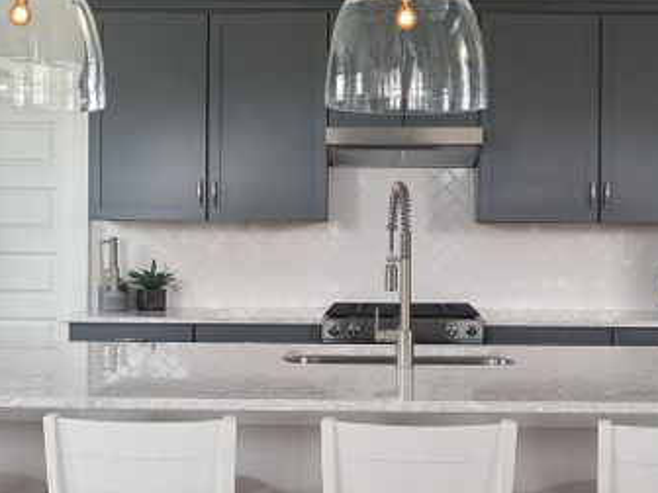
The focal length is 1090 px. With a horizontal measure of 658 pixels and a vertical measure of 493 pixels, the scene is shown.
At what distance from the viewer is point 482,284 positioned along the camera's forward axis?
5.65 m

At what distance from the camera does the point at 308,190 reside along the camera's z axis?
5285mm

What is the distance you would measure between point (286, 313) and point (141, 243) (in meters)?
0.87

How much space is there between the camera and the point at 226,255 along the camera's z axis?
560 centimetres

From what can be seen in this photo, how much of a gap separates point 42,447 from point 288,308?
2.79 metres

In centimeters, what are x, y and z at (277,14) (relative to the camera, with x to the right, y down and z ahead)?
(-26, -111, 527)

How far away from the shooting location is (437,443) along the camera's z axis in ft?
7.33

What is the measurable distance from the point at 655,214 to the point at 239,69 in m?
2.09

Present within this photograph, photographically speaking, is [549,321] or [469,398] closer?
[469,398]

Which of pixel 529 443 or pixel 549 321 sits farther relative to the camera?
pixel 549 321

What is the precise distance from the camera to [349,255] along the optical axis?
5612 millimetres

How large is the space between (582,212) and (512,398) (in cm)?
303

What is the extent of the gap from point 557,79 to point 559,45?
16 centimetres

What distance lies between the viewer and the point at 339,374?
2.83 m

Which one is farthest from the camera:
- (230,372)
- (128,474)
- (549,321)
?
(549,321)

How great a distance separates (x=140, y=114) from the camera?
524 centimetres

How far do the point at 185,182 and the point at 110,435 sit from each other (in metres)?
3.11

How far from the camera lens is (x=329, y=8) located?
5.27 meters

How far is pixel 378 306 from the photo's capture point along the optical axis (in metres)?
5.19

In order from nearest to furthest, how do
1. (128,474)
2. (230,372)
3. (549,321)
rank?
(128,474) → (230,372) → (549,321)

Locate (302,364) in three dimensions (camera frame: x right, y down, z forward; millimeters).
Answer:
(-77, 332, 3054)

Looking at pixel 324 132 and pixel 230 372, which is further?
pixel 324 132

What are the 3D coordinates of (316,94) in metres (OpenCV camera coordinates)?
(-0.07, -0.72, 5.28)
